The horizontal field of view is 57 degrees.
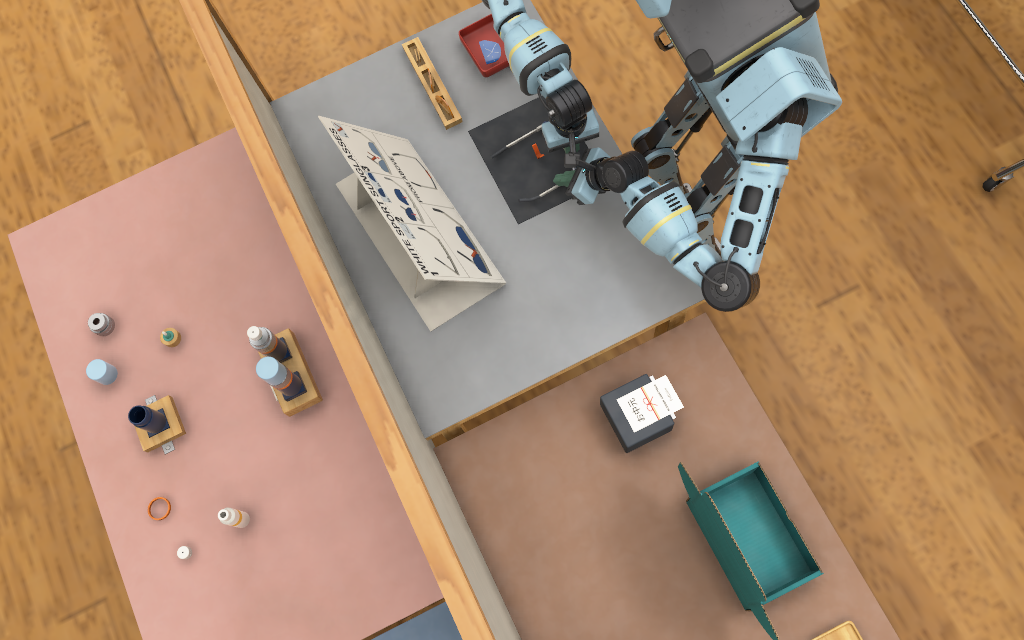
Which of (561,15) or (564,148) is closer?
(564,148)

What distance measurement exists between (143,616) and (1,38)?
8.119ft

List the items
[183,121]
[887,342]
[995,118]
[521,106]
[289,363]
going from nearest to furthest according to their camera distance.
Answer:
[289,363] < [521,106] < [887,342] < [995,118] < [183,121]

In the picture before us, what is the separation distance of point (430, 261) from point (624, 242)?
45.4 centimetres

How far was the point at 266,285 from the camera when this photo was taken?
82.23 inches

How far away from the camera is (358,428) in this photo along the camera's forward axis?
1.973 meters

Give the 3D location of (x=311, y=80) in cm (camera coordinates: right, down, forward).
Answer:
(-69.3, -82.8, 323.0)

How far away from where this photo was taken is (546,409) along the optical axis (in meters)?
2.001

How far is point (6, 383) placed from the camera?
299.2 centimetres

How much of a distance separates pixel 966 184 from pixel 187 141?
2.550m

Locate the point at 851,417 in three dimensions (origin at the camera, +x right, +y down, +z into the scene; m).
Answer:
(0.991, 0.285, 2.729)

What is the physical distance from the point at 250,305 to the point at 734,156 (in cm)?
118.6

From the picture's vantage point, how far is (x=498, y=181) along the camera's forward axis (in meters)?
2.079

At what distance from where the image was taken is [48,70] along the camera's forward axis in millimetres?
3338

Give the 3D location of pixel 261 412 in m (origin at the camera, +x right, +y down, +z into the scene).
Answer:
(-0.536, 0.198, 2.002)

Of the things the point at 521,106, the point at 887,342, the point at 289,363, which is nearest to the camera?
the point at 289,363

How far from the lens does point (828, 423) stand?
2730 mm

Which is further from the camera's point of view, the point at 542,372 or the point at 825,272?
the point at 825,272

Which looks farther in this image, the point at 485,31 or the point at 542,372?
the point at 485,31

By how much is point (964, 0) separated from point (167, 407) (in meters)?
2.634

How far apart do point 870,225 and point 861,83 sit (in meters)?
0.500

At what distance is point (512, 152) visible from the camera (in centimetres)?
209.7

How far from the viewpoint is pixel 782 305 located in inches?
112.10
